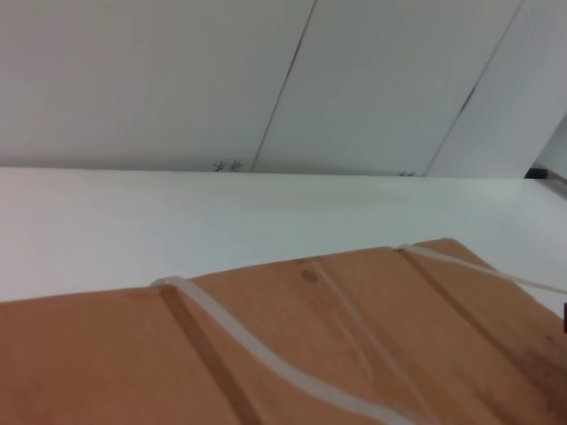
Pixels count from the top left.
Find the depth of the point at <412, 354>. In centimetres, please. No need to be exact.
Approx. 55 centimetres
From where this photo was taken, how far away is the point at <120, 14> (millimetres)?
Approx. 606 millimetres
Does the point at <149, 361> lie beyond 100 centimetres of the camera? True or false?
False
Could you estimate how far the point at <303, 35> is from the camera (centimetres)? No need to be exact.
Approx. 74 centimetres
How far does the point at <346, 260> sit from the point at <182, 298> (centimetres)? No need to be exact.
Approx. 24 centimetres
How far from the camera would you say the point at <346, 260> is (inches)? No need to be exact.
Approx. 27 inches
